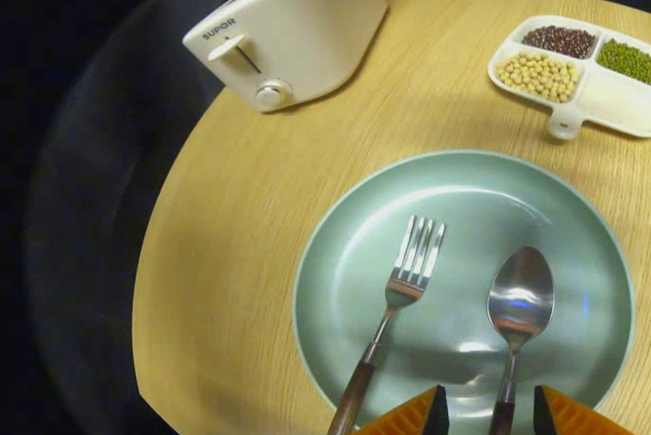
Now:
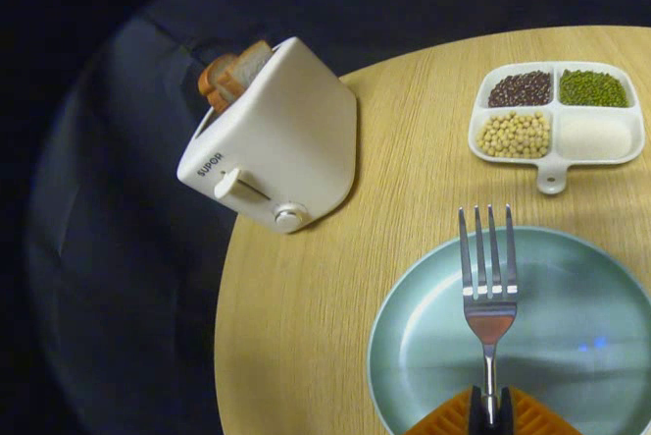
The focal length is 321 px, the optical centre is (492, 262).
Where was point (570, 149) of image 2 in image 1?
[591, 106]
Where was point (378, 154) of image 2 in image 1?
[389, 58]
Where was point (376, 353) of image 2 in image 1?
[313, 256]
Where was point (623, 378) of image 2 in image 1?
[570, 351]
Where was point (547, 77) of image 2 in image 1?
[591, 38]
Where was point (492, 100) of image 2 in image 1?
[527, 40]
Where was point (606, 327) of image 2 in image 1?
[574, 290]
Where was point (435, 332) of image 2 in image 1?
[382, 250]
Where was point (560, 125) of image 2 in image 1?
[589, 81]
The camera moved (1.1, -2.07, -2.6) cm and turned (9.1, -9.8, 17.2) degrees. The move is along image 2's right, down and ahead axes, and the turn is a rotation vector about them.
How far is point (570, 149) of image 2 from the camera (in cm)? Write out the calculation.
Same point in image 1: (591, 106)
Lens distortion: too large to triangulate
Estimated depth: about 25.8 cm
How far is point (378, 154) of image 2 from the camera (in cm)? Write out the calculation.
Same point in image 1: (389, 58)
Lens distortion: too large to triangulate
Estimated depth: about 33.5 cm
